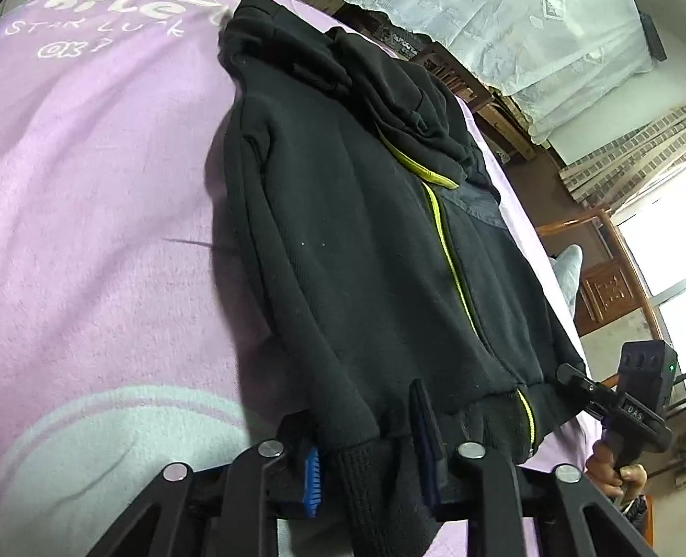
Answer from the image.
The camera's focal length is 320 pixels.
Q: Between point (x=139, y=219) and point (x=330, y=256), how much farther out is the latter? Round it.
A: In this image, point (x=330, y=256) is behind point (x=139, y=219) by roughly 3 cm.
Q: Which would the camera see as farther away: point (x=149, y=231) or point (x=491, y=275)?
A: In terms of distance to the camera, between point (x=149, y=231) and point (x=491, y=275) the larger belongs to point (x=491, y=275).
Q: Is the separation between point (x=554, y=239) and the camera under 300 cm? Answer yes or no.
A: Yes
Q: From the camera's point of view, is point (x=296, y=230) more than 10 cm away? Answer yes or no.
A: Yes
